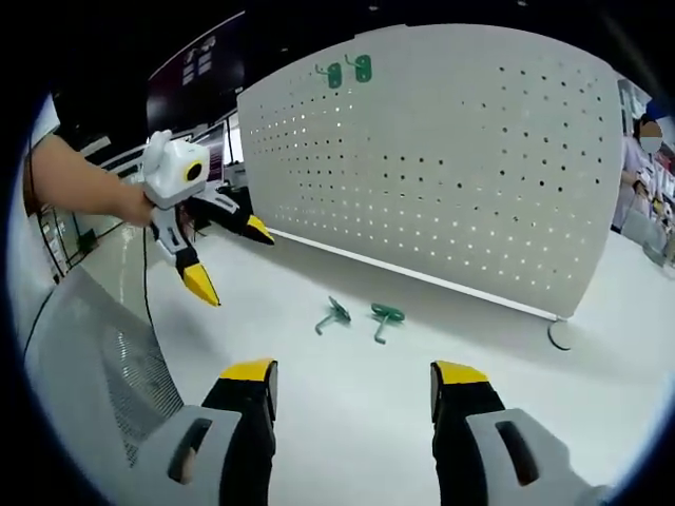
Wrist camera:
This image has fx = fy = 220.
Depth comparison between the white table located at (348, 422) and the pegboard located at (475, 190): which is farther?
Answer:
The pegboard sits farther back.
Based on this photo, what's the distance between the white table located at (348, 422) and the spot at (387, 328), in meters? A rough figure will do.
Answer:
They're about 0.13 m apart.
Okay, how far behind the spot at (523, 179) does the spot at (342, 119) sit, in meters? A rough figure will do.
Answer:
Looks like 0.10 m.
Based on this photo, what's the distance between the spot at (322, 221) and the spot at (255, 112), in meters? A rough figure will do.
Answer:
Roughly 0.30 m.
